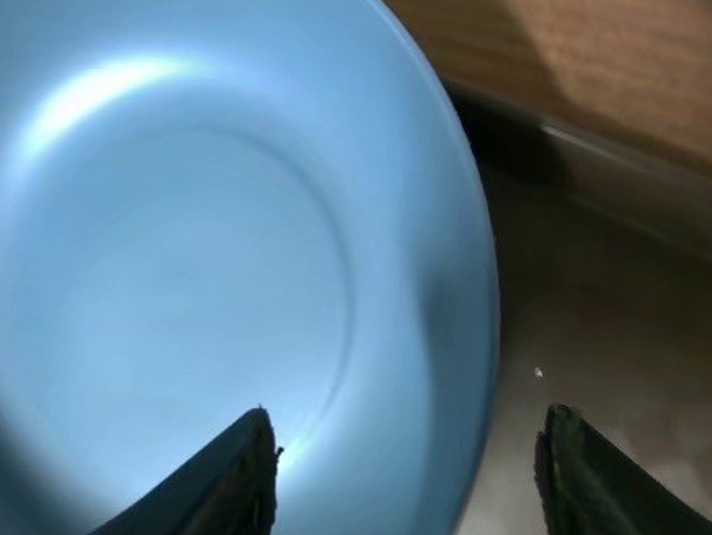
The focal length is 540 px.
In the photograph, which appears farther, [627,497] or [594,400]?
[594,400]

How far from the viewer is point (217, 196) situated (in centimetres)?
17.1

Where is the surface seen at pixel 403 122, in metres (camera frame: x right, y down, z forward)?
(0.011, -0.032, 0.118)

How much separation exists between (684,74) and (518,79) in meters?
0.045

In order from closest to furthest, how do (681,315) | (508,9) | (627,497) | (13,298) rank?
(627,497)
(681,315)
(508,9)
(13,298)

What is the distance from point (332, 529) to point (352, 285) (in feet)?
0.214

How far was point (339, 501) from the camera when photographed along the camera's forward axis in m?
0.143

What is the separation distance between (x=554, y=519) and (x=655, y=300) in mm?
71

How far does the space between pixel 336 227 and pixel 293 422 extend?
0.191 ft

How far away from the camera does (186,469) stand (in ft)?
0.236

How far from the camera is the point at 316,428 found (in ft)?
0.511

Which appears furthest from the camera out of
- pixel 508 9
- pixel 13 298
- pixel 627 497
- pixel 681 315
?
pixel 13 298

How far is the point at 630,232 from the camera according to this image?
137 millimetres

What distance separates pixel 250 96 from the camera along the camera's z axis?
16.0cm

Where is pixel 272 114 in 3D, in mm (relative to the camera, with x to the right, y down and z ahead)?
(-24, -45, 158)

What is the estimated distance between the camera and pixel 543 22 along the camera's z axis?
0.490ft

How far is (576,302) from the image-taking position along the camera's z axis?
140 mm

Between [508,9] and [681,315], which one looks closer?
[681,315]

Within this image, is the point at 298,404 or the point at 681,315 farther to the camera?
the point at 298,404

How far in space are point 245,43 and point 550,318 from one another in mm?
112

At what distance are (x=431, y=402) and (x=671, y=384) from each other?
2.50 inches

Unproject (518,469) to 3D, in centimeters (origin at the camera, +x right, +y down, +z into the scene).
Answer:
(4.4, 5.4, 14.1)

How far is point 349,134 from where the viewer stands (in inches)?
5.54
